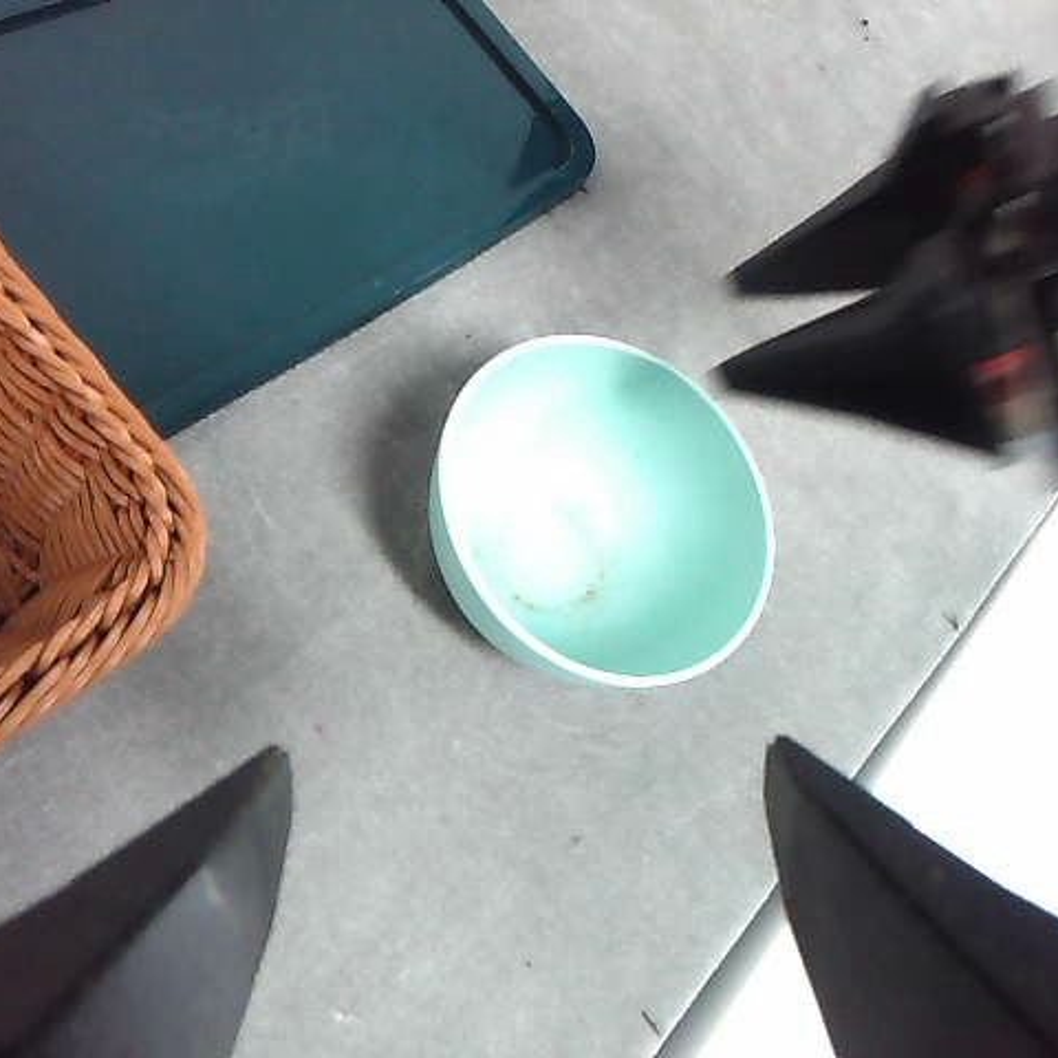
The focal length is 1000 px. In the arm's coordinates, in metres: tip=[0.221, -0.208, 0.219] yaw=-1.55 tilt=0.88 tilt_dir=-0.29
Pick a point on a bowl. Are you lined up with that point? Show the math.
Bowl: pixel (600, 512)
Spot straight below the gripper: (295, 926)
Gap right in the image ≈ 0.100 m
Gap up in the image ≈ 0.152 m
Image right, in the arm's axes = (cos(yaw), sin(yaw)) = (cos(-1.55), sin(-1.55)) = (0.021, -1.000)
Image up, in the arm's axes = (-sin(yaw), cos(yaw)) = (1.000, 0.021)
Move = gap right × image right + gap up × image up = 0.100 × (0.021, -1.000) + 0.152 × (1.000, 0.021) = (0.154, -0.097) m
New position = tip + move = (0.221, -0.208) + (0.154, -0.097) = (0.375, -0.305) m
Distance to move = √(0.154² + (-0.097)²) = 0.182 m
Lined up (within 0.02 m)? 0.182 ≥ 0.02, so no
